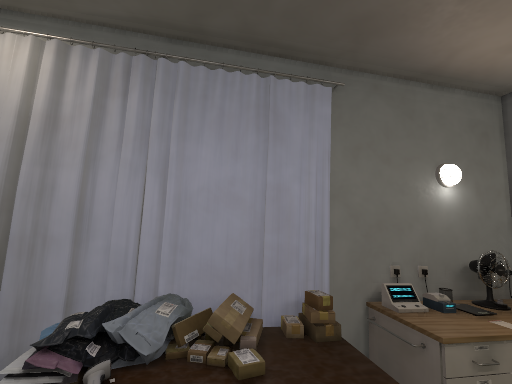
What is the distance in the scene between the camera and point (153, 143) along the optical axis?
1.590 meters

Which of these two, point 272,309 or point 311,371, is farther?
point 272,309

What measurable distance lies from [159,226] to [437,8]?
202.6 centimetres

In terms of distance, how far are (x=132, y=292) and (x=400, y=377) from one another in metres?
1.625

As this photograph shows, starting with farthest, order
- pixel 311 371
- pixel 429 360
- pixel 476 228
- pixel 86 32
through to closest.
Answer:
pixel 476 228, pixel 86 32, pixel 429 360, pixel 311 371

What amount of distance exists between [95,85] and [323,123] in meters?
1.496

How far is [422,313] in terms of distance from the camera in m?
1.615

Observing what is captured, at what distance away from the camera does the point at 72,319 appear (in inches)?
45.81

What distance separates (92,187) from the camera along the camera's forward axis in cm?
152.2

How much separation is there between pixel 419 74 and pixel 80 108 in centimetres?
244.5

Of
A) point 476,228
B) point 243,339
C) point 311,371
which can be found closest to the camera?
point 311,371

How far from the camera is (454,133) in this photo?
2177 mm

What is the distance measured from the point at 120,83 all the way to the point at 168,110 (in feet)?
1.057

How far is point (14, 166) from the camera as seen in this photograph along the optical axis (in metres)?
1.417

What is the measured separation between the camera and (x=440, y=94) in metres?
2.197

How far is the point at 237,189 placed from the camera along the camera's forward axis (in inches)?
66.72

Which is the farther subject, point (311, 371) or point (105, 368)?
point (311, 371)

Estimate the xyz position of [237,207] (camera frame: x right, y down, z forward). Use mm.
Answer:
(-120, 101, 1680)

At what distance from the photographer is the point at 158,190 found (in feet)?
5.141

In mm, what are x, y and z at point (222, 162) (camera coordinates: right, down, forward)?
(-221, -194, 1704)

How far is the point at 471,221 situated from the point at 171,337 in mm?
2373

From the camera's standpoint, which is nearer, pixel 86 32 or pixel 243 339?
pixel 243 339

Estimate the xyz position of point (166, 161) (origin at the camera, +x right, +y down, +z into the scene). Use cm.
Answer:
(-56.0, -19.1, 161.7)
